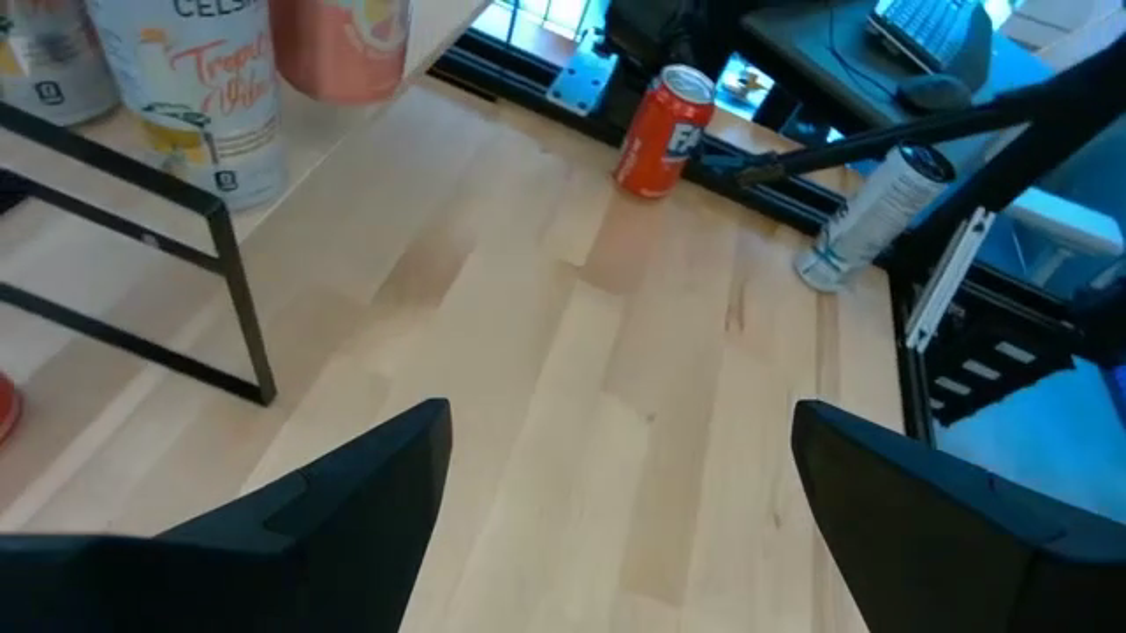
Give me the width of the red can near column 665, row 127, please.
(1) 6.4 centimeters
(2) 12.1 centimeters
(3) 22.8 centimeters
1

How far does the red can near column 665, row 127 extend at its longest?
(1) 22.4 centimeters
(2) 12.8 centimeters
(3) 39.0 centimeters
2

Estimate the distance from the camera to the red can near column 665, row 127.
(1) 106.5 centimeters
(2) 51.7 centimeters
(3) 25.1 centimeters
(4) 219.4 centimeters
2

